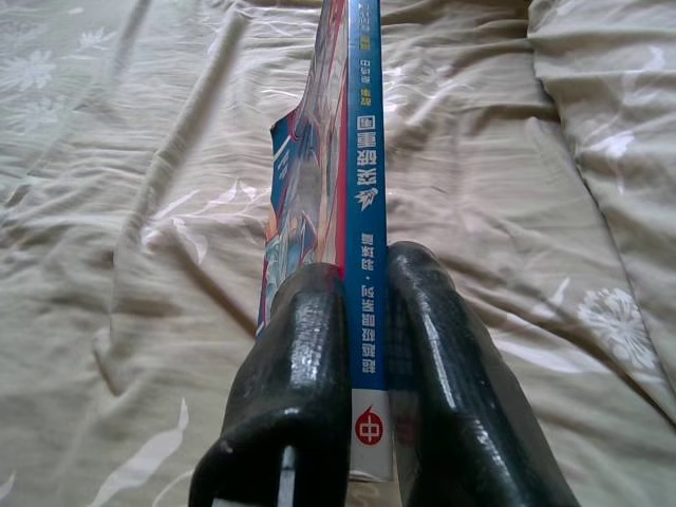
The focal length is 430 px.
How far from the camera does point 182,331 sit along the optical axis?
297mm

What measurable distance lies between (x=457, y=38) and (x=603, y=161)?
0.967ft

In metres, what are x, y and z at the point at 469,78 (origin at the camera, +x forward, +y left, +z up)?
(0.491, -0.160, 0.199)

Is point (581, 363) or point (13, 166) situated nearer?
point (581, 363)

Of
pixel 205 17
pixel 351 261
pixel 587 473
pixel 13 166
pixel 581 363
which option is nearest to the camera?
pixel 351 261

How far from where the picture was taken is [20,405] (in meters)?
0.272

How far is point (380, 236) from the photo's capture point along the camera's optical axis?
0.088 m

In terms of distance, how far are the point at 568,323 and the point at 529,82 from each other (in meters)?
0.316

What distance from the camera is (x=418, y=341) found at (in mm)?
66

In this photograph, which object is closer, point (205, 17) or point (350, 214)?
point (350, 214)

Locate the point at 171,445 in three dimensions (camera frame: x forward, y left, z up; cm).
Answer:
(25.2, 9.7, -11.9)

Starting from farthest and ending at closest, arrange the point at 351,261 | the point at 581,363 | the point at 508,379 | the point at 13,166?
the point at 13,166 → the point at 581,363 → the point at 351,261 → the point at 508,379

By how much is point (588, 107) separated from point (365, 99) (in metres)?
0.361

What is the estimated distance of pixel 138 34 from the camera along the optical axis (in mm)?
586

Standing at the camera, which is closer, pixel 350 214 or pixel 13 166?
pixel 350 214

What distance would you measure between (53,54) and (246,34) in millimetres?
257

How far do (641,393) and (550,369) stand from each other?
0.168 feet

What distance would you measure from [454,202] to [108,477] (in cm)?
32.2

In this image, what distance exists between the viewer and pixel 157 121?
0.461 metres

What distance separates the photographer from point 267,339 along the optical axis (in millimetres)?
70

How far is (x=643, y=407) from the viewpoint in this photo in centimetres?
24.6

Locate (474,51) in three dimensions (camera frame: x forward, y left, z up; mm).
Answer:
(523, -177, 247)

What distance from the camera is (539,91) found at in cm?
46.4
